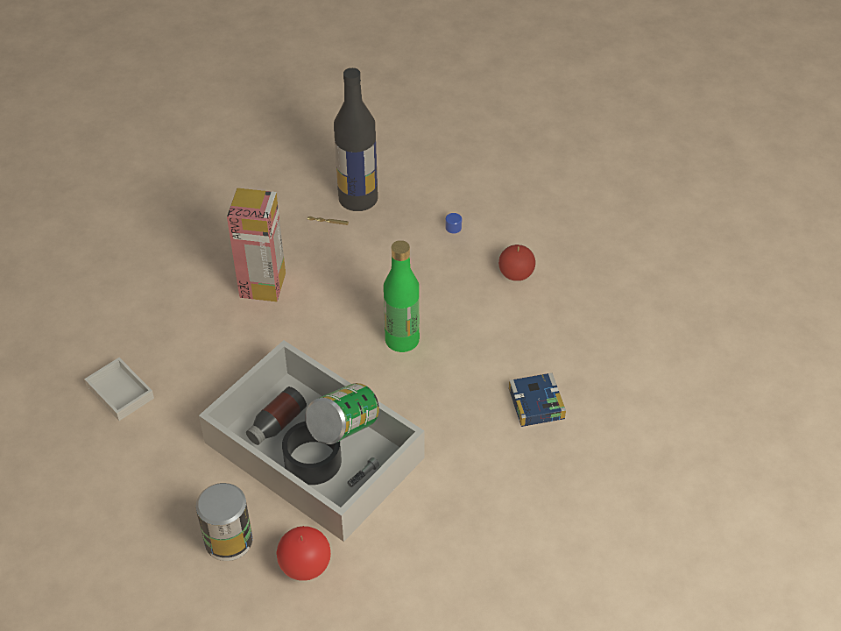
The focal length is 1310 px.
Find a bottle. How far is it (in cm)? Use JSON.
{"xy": [401, 301], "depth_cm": 216.8}
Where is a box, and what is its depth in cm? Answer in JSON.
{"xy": [537, 400], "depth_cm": 216.7}
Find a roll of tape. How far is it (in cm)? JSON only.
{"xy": [309, 470], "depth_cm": 205.3}
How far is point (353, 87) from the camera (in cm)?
229.9
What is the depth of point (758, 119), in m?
2.668
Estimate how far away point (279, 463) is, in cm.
211.3
